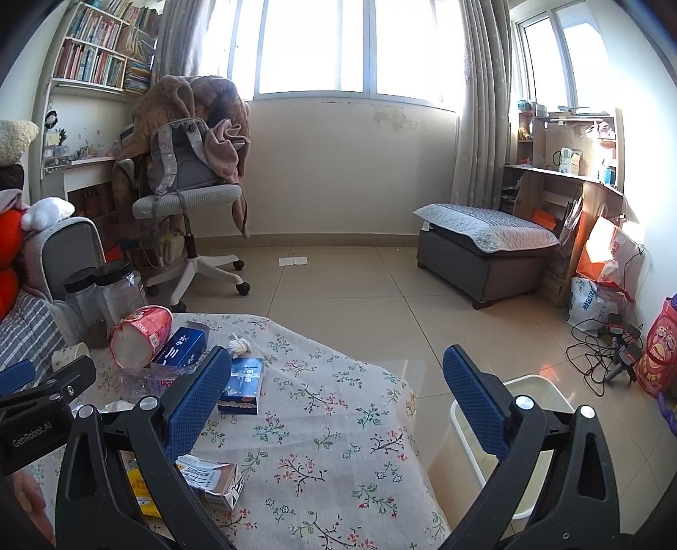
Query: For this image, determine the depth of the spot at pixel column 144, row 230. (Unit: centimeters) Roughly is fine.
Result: 109
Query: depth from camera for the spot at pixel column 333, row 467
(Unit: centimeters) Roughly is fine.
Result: 23
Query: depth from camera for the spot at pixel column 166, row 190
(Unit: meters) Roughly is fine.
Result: 0.80
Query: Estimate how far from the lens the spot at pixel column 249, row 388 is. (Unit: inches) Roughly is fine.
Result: 13
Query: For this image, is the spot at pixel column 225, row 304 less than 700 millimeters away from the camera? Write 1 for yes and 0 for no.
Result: 0
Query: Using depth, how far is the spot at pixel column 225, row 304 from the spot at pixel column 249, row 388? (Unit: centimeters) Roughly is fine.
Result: 83
